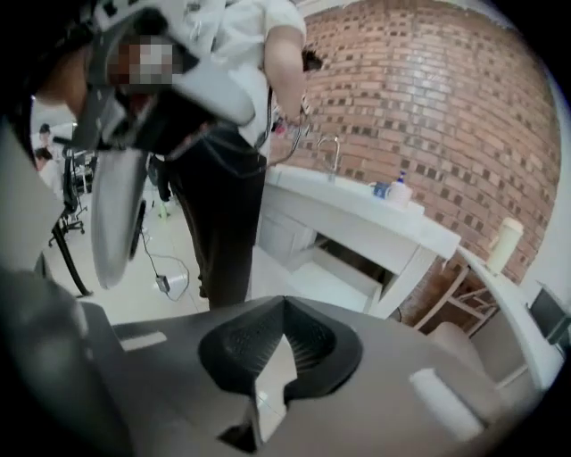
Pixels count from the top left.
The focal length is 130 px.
Input: At what distance from the camera does the open drawer at (344, 273) appear?
Output: I'd estimate 38.1 cm.
Input: how about the surface at (349, 200), is it farther than 20 cm from the camera
Output: yep
Input: If I drew a straight line from the open drawer at (344, 273) to the surface at (384, 298), how long would it be?
Output: Just about 13.3 cm.
